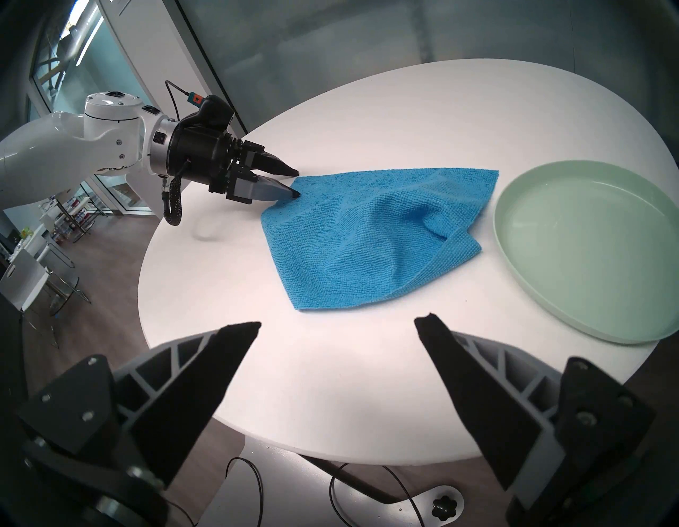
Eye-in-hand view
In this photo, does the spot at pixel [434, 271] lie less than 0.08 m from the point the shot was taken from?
No
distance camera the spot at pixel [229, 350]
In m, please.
Approximately 0.089 m
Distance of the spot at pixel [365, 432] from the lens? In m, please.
Approximately 0.148 m
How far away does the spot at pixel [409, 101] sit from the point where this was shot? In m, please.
Approximately 0.478 m
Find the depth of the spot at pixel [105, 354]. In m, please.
Approximately 1.453 m
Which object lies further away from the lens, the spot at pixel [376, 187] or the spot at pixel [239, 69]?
The spot at pixel [239, 69]
